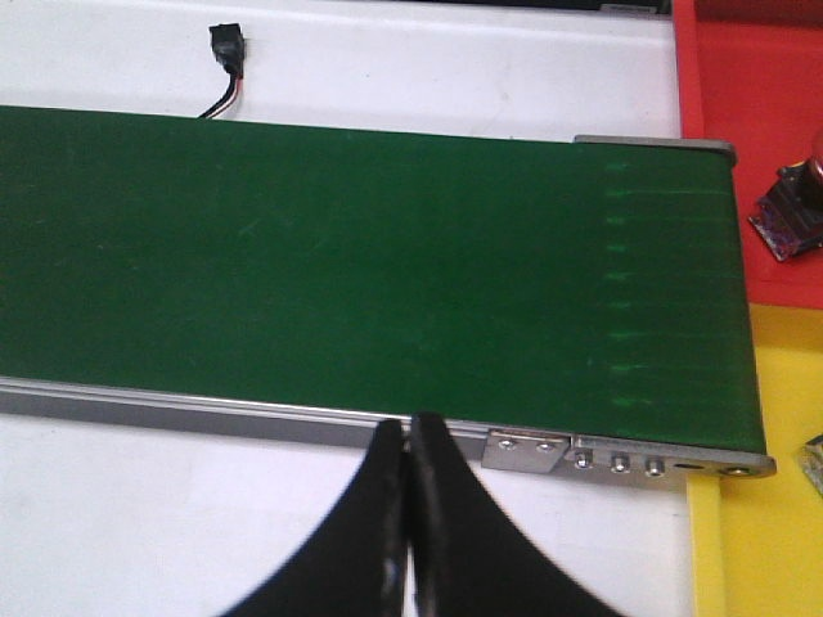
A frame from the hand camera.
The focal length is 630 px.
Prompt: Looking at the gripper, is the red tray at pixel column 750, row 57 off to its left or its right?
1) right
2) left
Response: 1) right

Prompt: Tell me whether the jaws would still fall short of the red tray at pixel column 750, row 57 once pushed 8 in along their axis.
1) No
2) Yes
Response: 2) Yes

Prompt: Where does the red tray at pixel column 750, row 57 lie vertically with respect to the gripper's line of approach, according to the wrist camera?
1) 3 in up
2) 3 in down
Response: 1) 3 in up

